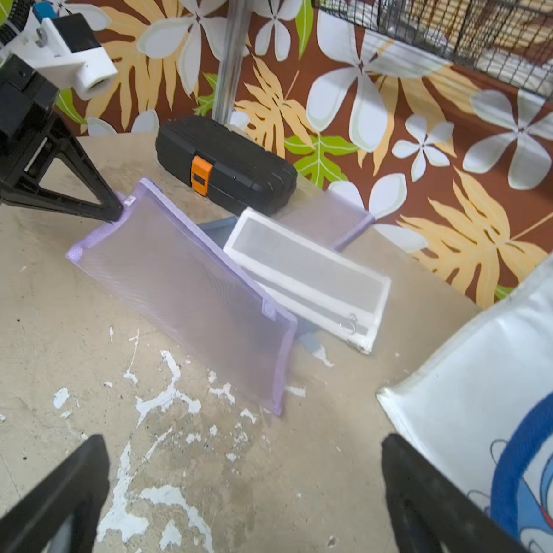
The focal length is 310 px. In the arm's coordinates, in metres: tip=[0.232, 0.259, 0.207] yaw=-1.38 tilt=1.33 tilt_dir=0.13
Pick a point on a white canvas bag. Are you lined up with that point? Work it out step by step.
White canvas bag: pixel (497, 383)
Spot straight below the gripper: below the picture
Error right in the picture ≈ 0.221 m
Error up in the picture ≈ 0.097 m
Picture right, in the arm's axes = (cos(yaw), sin(yaw)) = (cos(-1.38), sin(-1.38)) = (0.190, -0.982)
Picture up, in the arm's axes = (-sin(yaw), cos(yaw)) = (0.982, 0.190)
Move = error right × picture right + error up × picture up = 0.221 × (0.190, -0.982) + 0.097 × (0.982, 0.190) = (0.137, -0.199) m
Goal = tip + move = (0.232, 0.259) + (0.137, -0.199) = (0.369, 0.060) m
Distance to move = √(0.137² + (-0.199)²) = 0.242 m
Lined up (within 0.02 m)? 0.242 ≥ 0.02, so no
